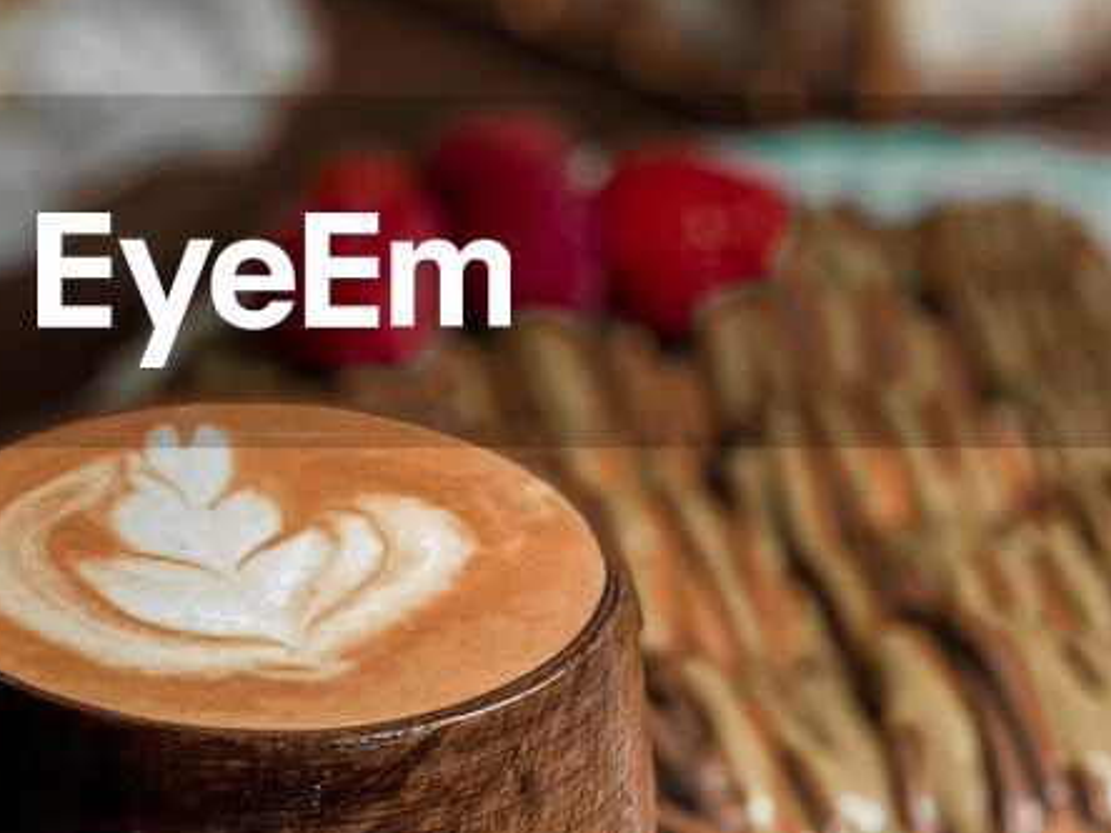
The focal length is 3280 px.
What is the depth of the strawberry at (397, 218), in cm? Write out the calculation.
Opposite edges: (387, 151), (350, 368)
Real size ≈ 4.4 cm
Size in the image = sqrt((387 - 350)^2 + (368 - 151)^2) = 220 px
Distance from the camera = focal length * real size / size in the image = 3280 * 4.4 / 220 = 65.6 cm
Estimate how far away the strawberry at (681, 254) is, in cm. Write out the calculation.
Opposite edges: (596, 223), (789, 223)
Real size ≈ 3.8 cm
Size in the image = 789 - 596 = 193 px
Distance from the camera = focal length * real size / size in the image = 3280 * 3.8 / 193 = 64.6 cm
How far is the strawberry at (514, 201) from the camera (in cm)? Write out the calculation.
Opposite edges: (518, 114), (518, 311)
Real size ≈ 4.0 cm
Size in the image = 311 - 114 = 197 px
Distance from the camera = focal length * real size / size in the image = 3280 * 4.0 / 197 = 66.6 cm
